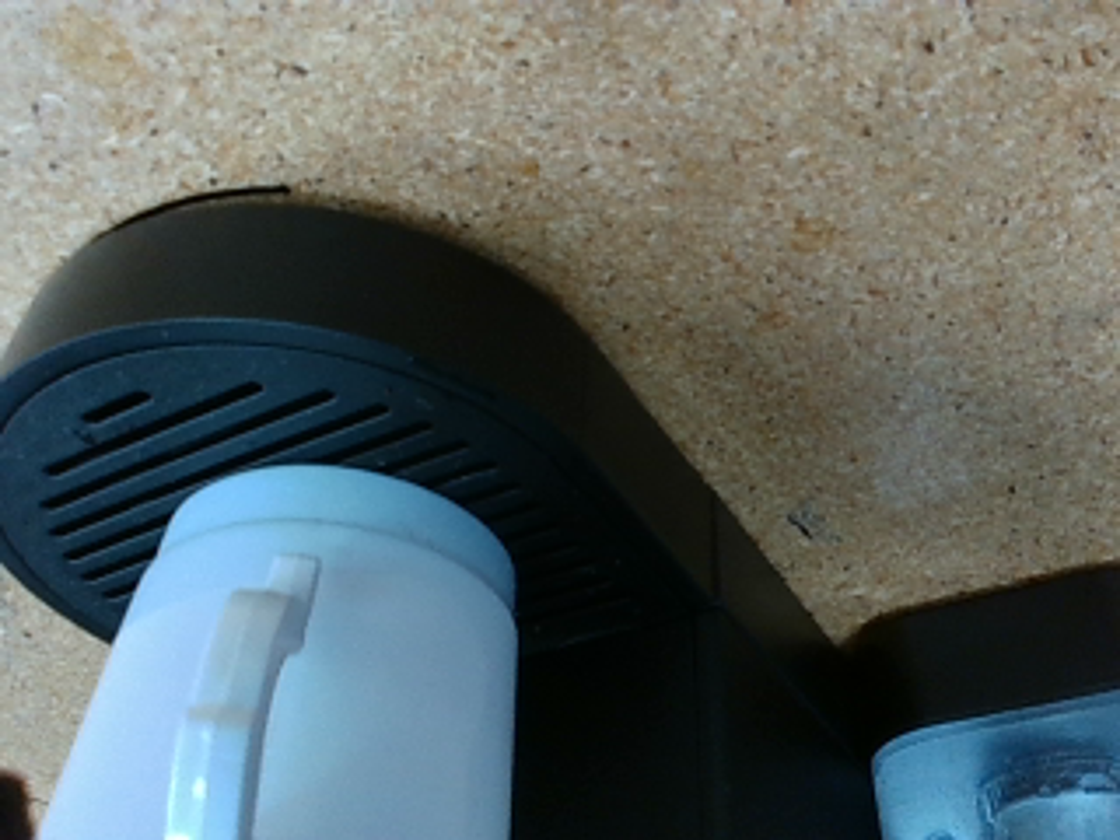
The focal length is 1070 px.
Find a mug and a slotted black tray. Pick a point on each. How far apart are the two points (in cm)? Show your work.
Mug: at (299, 684), depth ≈ 15.0 cm
Slotted black tray: at (316, 404), depth ≈ 16.1 cm
Difference in the image plane ≈ 3.9 cm
Depth difference = 16.1 − 15.0 = 1.1 cm
Total distance = √(difference in the image plane² + depth difference²) = √(3.9² + 1.1²) = 4.1 cm
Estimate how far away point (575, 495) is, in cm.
17.4
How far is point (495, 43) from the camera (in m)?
0.146
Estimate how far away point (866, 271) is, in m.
0.175
